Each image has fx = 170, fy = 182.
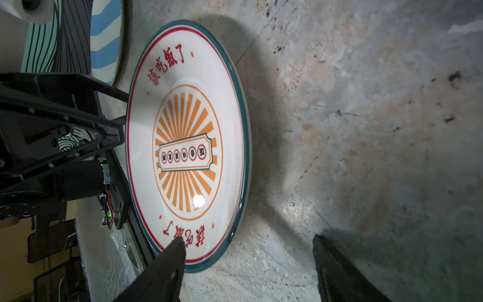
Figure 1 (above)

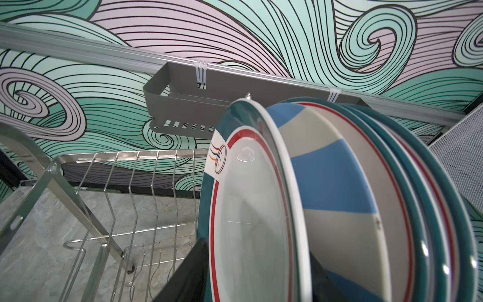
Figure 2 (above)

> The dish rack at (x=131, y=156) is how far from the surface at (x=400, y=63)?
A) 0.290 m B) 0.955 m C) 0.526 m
C
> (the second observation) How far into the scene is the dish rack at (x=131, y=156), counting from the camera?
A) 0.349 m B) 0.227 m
B
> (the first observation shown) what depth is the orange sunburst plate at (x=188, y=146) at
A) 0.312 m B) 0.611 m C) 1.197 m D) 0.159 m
D
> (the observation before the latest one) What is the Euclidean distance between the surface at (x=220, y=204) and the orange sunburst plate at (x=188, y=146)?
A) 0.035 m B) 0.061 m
B
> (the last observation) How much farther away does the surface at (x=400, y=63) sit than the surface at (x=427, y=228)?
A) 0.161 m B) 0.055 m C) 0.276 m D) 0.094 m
C
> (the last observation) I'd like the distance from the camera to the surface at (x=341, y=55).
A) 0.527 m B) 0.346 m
B
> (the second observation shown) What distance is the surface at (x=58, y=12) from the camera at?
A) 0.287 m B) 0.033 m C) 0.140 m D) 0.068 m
A
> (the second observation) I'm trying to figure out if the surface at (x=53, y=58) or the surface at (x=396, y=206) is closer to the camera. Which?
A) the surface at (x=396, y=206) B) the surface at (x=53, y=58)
A
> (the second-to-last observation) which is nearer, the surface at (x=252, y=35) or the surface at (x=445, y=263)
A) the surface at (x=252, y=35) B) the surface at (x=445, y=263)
B
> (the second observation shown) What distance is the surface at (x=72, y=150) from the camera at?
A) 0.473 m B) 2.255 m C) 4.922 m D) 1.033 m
A
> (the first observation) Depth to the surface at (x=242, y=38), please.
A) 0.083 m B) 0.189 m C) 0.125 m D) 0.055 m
C
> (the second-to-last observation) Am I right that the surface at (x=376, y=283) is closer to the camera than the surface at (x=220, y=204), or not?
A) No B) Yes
B
